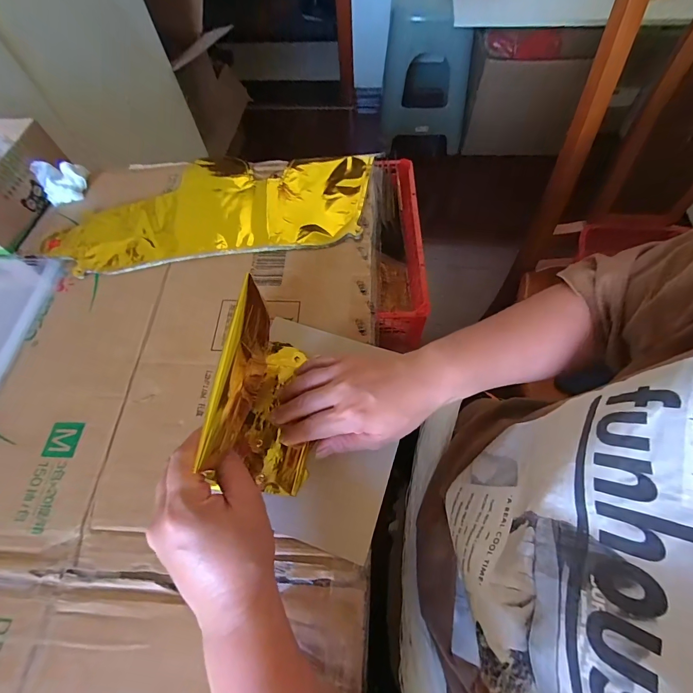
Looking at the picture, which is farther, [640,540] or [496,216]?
[496,216]

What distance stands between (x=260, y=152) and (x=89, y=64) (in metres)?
0.746

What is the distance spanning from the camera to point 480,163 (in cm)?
167.7

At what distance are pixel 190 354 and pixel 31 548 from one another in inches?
8.18

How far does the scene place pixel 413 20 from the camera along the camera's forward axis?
1.426 meters

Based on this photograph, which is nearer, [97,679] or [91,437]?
[97,679]

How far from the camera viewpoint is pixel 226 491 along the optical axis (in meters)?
0.241

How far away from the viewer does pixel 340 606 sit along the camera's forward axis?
28.2cm

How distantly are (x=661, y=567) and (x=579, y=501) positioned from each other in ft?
0.146

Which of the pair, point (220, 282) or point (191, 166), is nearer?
point (220, 282)

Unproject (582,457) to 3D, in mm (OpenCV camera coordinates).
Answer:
(142, 67, 218)

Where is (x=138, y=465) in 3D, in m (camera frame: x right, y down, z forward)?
(-0.190, 0.109, 0.330)

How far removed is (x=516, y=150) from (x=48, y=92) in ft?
6.334

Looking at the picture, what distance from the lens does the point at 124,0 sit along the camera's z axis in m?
0.948

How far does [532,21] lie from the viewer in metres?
1.477

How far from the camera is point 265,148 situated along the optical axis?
177.0 centimetres

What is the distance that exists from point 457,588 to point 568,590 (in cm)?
18.1

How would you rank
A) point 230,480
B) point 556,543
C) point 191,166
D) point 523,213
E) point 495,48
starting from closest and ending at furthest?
point 556,543 < point 230,480 < point 191,166 < point 495,48 < point 523,213

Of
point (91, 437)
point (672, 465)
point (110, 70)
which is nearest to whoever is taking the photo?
point (672, 465)

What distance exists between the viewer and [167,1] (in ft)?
3.761

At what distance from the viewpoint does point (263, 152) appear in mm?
1782

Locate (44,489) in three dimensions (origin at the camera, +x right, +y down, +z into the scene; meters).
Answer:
(-0.277, 0.131, 0.331)

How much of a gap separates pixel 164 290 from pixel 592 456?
0.438m
